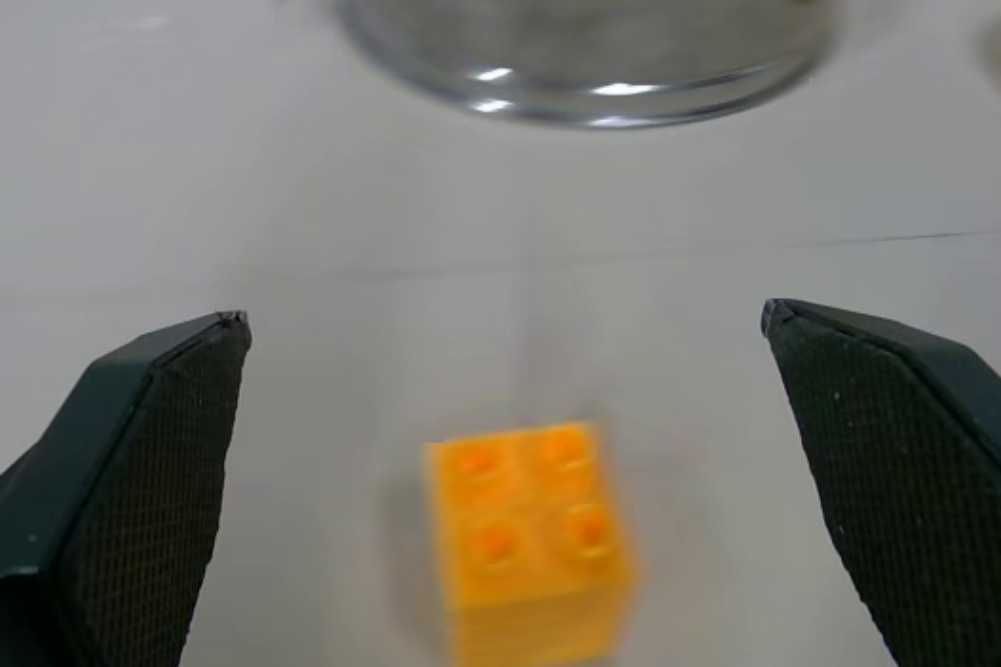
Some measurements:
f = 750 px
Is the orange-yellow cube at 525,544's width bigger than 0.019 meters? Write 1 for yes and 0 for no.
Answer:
1
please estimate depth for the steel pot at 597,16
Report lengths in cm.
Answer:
~25.2 centimeters
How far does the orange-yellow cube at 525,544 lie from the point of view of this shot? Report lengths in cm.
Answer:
~13.1 centimeters
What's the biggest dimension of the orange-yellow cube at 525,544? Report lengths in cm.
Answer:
~4.6 centimeters
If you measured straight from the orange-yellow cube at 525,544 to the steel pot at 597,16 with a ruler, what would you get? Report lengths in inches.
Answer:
~7.4 inches
